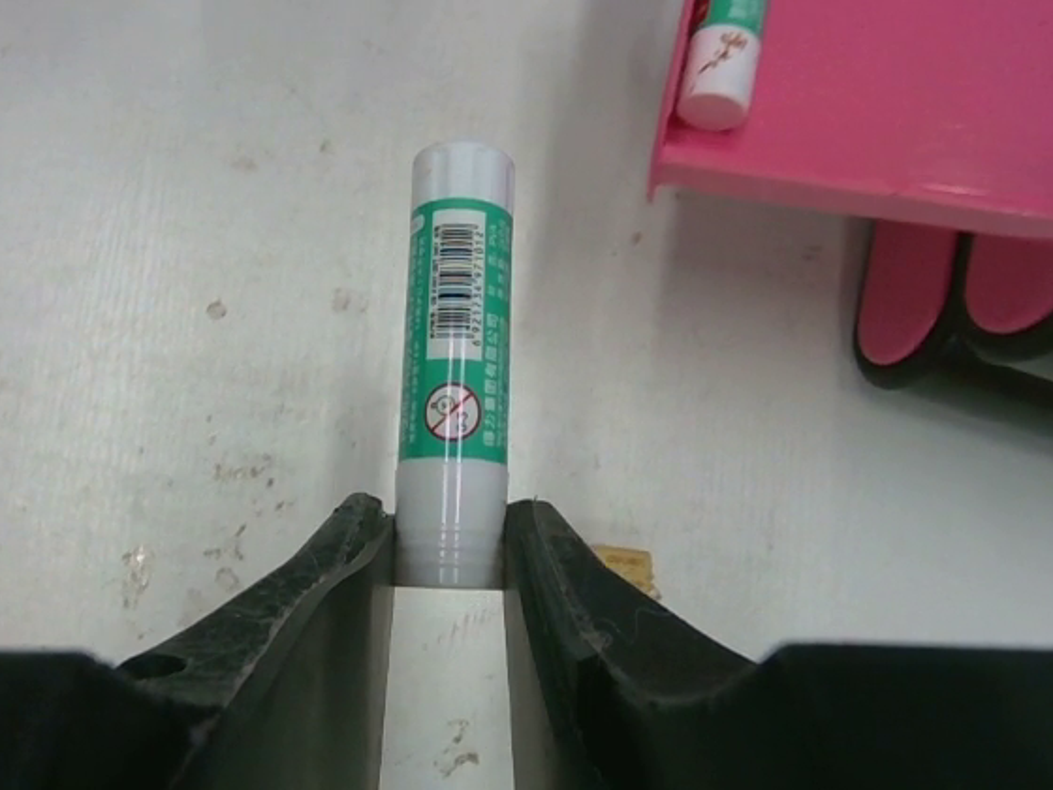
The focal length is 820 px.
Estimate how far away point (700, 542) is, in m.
0.321
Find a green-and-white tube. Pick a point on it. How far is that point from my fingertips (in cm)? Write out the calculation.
Where the fingertips would meet: pixel (447, 517), depth ≈ 14.9 cm
Green-and-white tube: pixel (461, 228), depth ≈ 14.4 cm
Forward = object depth - fingertip depth = 14.4 - 14.9 = -0.5 cm
Right of the fingertips ≈ 0.3 cm
Down from the fingertips ≈ -5.1 cm
Total distance = √(forward² + right² + down²) = √((-0.5)² + 0.3² + (-5.1)²) = 5.1 cm
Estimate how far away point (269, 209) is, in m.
0.314
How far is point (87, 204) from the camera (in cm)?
30.5
